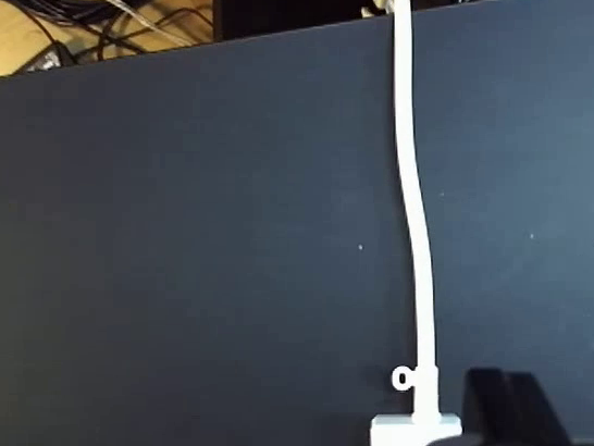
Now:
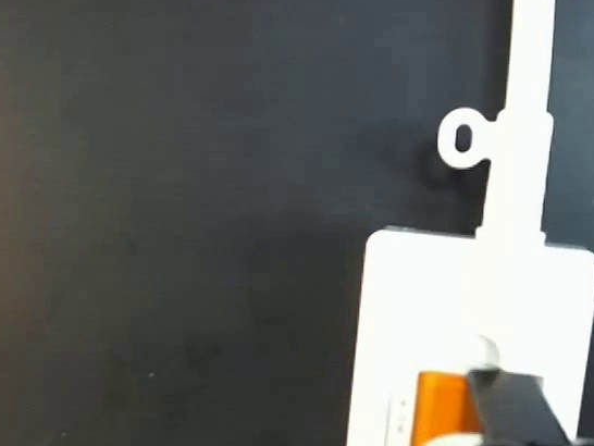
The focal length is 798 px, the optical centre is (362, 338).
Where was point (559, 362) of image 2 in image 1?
out of view
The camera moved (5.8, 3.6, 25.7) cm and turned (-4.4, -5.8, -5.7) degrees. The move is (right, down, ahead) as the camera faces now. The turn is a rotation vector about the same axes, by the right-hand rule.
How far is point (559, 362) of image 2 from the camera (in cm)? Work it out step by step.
Same point in image 1: out of view, so can't triangulate
Estimated depth ≈ 19.7 cm
